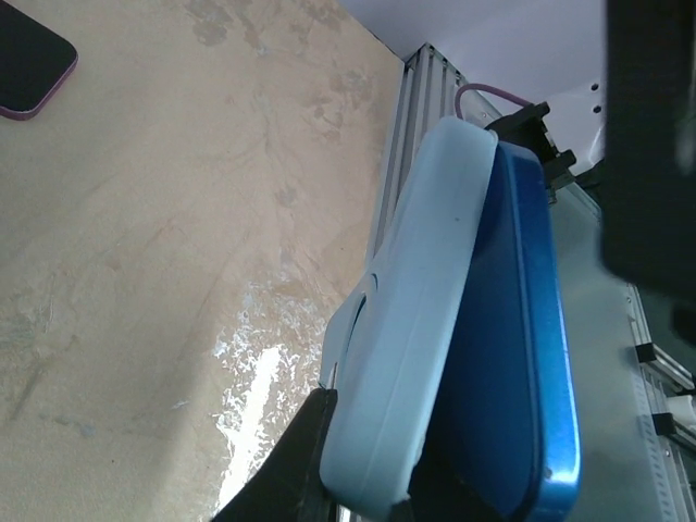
Please tell me the depth of point (38, 157) as seen from the camera. Give it in centimetres.
24.3 cm
Judging from the image, how far is point (498, 395) from point (207, 482)? Give it in centimetres.
22.0 cm
Work out how far point (498, 395) is from the camera's viewpoint. Give it in centimetres.
6.6 cm
Find the distance between point (162, 194) and the camera. Give it in centimetres.
28.2 cm
Say the depth of point (87, 193). Give it in centimetres.
25.2 cm
